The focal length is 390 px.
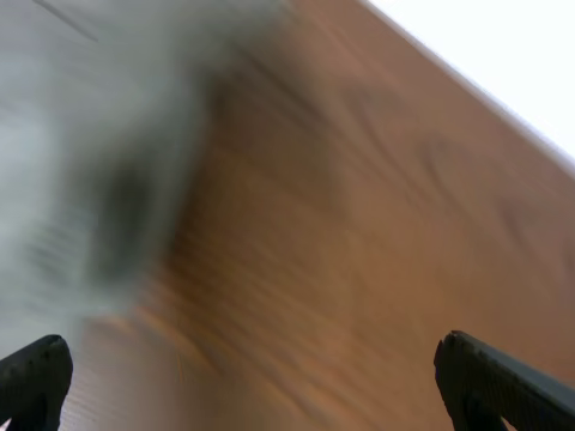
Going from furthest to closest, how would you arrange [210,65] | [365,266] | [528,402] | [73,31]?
[365,266]
[210,65]
[73,31]
[528,402]

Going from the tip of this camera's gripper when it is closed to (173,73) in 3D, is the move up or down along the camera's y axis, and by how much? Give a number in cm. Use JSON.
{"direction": "up", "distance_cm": 13.9}

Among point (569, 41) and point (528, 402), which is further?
point (569, 41)

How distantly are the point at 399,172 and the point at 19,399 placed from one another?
0.332m

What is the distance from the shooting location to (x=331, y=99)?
34.1cm

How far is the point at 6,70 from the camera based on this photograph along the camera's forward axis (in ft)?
0.747

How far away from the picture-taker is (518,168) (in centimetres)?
42.2

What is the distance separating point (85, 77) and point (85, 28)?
37mm

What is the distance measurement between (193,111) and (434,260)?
24.3 cm

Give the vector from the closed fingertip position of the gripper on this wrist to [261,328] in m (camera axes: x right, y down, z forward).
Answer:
(-0.010, 0.049, 0.188)

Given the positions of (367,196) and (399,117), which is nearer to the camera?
(367,196)

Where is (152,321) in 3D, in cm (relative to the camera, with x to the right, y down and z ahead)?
(-9.0, 7.1, 25.2)

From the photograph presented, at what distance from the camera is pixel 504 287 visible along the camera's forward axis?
0.388 m

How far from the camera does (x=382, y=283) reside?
332 millimetres

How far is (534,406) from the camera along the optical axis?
6.7 cm

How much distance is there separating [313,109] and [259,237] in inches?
4.76

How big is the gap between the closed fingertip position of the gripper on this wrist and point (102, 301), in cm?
18.2

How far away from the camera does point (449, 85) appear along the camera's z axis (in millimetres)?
401

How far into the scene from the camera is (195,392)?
256 millimetres

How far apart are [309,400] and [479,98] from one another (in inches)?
13.33

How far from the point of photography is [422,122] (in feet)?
1.243

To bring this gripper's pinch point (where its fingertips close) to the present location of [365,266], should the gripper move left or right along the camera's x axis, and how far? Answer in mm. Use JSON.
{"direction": "right", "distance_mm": 73}

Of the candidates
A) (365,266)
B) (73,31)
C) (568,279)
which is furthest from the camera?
(568,279)

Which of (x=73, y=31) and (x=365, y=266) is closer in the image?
(x=73, y=31)

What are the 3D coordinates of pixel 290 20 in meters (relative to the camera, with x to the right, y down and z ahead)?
(0.002, -0.169, 0.337)

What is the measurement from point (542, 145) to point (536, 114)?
0.044 meters

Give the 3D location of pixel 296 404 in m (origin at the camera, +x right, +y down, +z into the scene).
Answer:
(0.006, 0.138, 0.284)
